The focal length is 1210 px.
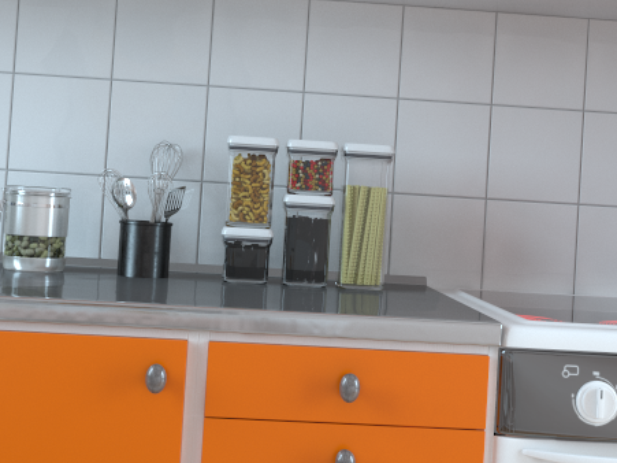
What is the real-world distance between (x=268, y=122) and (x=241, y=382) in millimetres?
784

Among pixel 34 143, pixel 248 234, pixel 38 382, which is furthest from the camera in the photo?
pixel 34 143

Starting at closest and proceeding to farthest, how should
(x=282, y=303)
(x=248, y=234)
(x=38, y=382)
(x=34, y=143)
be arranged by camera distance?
(x=38, y=382) → (x=282, y=303) → (x=248, y=234) → (x=34, y=143)

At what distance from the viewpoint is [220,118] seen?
2357 millimetres

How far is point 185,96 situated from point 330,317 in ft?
2.60

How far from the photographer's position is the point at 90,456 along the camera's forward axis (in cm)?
169

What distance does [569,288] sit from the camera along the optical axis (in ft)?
7.92

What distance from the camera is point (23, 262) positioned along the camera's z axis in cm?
213

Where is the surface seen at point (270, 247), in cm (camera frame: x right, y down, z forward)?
(-7, 3, 217)

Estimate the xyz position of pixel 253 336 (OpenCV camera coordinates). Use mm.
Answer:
(-77, 146, 1716)

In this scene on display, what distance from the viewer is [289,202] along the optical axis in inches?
85.1

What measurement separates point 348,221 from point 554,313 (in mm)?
421

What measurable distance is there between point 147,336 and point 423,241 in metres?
0.83

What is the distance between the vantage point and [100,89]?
2.34 metres

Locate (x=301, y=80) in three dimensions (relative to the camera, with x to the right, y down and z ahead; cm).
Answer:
(-1, -30, 236)

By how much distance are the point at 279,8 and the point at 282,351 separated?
885 millimetres

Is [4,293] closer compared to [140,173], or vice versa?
[4,293]

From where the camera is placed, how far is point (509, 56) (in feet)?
7.84

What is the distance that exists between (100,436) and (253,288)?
18.0 inches

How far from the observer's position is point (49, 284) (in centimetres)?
191

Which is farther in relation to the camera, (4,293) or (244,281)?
(244,281)

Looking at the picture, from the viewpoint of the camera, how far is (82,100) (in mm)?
2339
